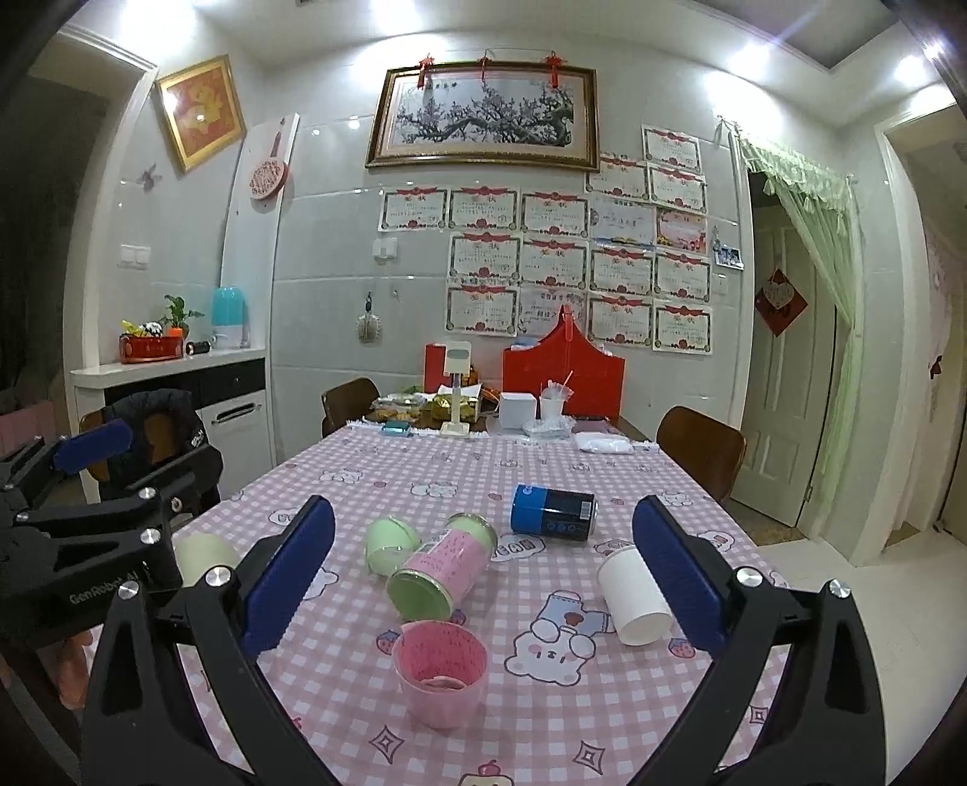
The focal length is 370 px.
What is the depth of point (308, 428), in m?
1.57
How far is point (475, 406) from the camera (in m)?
1.07
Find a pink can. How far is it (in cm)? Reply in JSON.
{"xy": [444, 565], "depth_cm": 32.0}
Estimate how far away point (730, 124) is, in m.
1.14
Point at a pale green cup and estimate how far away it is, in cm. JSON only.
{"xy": [390, 544], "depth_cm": 36.9}
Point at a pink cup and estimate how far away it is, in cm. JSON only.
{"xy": [439, 672], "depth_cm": 24.2}
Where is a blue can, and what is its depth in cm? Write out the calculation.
Pixel: (553, 511)
Endpoints: (511, 508), (595, 519)
Size in pixels = sqrt((595 - 511)**2 + (519 - 508)**2) = 85 px
Physical size ~ 11.2 cm
Distance = focal length * physical size / size in pixels = 370 * 11.2 / 85 = 48.8 cm
